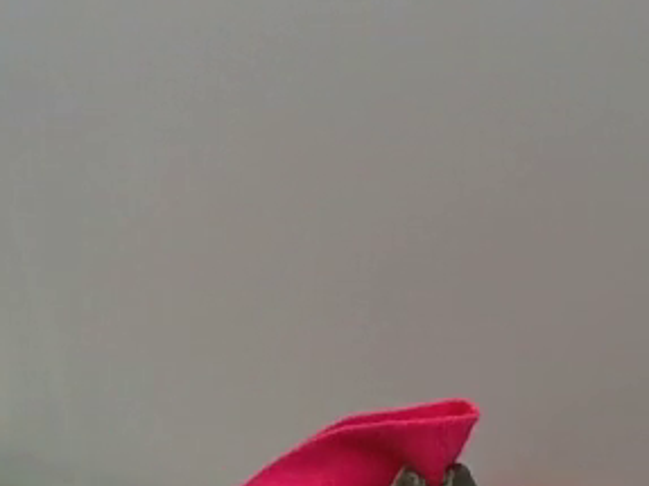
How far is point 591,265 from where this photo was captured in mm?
554

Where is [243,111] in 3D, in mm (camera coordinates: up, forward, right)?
(84, 614, -51)

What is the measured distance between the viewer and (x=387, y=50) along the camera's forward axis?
1.815ft

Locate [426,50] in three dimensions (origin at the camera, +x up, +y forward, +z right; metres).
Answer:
(0.112, 0.544, 0.062)

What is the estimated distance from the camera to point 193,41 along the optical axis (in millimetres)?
607

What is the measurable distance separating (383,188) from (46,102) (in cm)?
25.5

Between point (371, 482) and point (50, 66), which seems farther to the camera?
point (50, 66)

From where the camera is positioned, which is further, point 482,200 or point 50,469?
point 50,469

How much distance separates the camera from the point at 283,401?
709mm

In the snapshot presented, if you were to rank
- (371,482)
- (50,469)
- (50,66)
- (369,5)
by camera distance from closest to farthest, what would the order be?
1. (371,482)
2. (369,5)
3. (50,66)
4. (50,469)

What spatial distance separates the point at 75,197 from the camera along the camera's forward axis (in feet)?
2.311

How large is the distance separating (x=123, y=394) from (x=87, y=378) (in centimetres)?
3.5

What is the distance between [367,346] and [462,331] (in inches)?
3.02

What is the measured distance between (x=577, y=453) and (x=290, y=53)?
1.105ft

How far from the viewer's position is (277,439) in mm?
728

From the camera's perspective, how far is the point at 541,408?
2.009 ft

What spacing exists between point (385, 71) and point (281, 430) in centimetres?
31.3

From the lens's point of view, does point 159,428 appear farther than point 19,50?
Yes

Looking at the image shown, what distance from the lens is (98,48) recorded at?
63.9 centimetres

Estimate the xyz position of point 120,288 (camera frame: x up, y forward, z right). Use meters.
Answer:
(-0.038, 0.724, -0.157)

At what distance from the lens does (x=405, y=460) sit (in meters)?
0.141

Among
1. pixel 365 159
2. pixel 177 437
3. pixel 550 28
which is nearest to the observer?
pixel 550 28

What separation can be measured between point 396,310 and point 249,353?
136 millimetres
